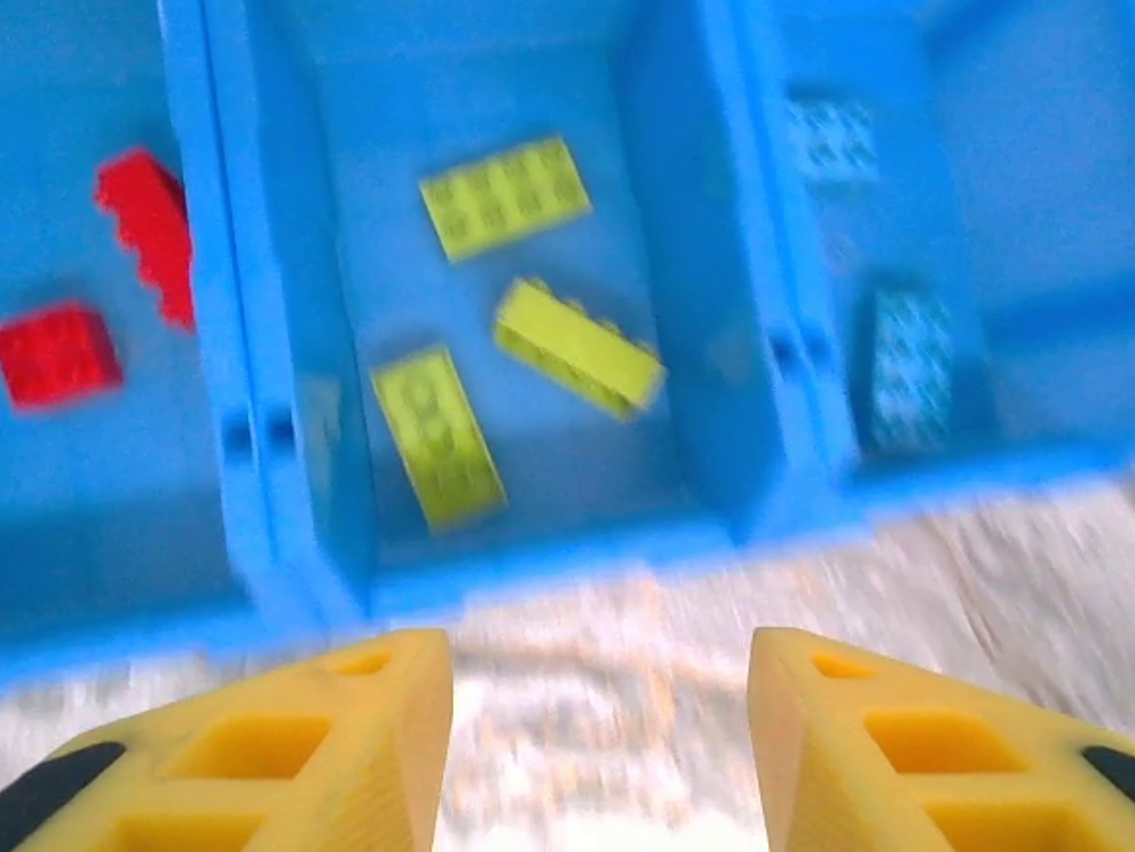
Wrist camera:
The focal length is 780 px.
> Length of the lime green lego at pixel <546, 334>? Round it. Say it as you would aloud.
Seven centimetres
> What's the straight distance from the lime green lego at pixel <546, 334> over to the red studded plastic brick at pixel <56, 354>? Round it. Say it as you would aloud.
Eighteen centimetres
